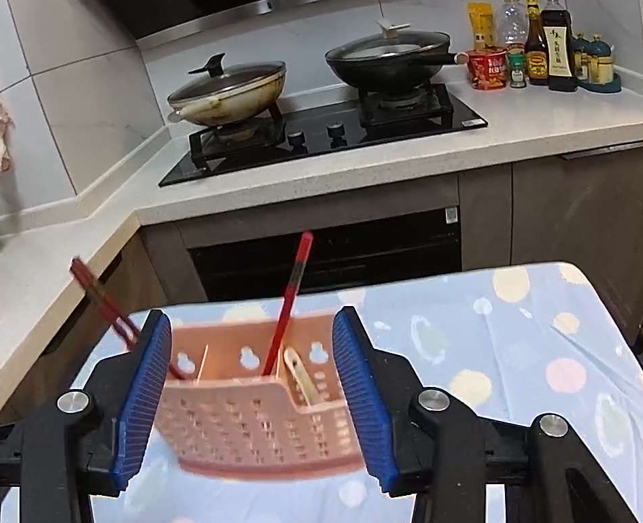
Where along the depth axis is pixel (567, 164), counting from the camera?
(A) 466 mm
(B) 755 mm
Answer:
B
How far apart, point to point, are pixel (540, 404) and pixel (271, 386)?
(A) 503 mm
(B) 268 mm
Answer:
B
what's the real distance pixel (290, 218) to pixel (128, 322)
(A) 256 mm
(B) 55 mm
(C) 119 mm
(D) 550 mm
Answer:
D
